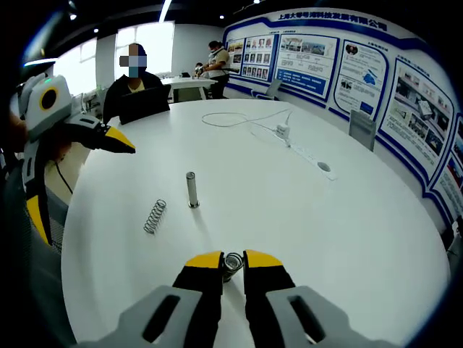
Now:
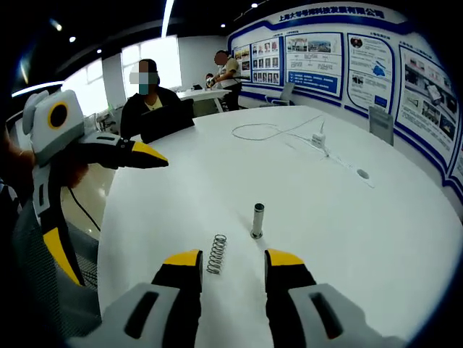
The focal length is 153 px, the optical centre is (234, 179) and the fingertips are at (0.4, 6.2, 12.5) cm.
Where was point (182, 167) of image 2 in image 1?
[151, 148]
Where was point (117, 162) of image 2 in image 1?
[93, 144]
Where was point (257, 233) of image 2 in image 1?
[193, 203]
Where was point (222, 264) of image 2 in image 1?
[158, 225]
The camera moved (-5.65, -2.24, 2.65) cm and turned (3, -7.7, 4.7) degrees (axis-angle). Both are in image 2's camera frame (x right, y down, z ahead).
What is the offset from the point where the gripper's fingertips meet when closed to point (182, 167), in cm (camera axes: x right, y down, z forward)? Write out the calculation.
Same point in image 1: (151, 148)
Lens distortion: too large to triangulate
Depth ≈ 34.5 cm
Right of the camera ≈ -12.1 cm
Down from the camera ≈ -2.7 cm
Offset = (right, down, depth) − fingertips = (-12.1, -2.7, 34.5) − (0.4, 6.2, 12.5) = (-12.5, -8.9, 22.0) cm
Between the fingers? no
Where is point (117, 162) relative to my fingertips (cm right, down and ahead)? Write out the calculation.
Same point in image 1: (93, 144)
Lens distortion: too large to triangulate
Depth ≈ 14.0 cm
Right of the camera ≈ -13.7 cm
Down from the camera ≈ -2.0 cm
Offset = (right, down, depth) − fingertips = (-13.7, -2.0, 14.0) − (0.4, 6.2, 12.5) = (-14.1, -8.2, 1.5) cm
Between the fingers? no
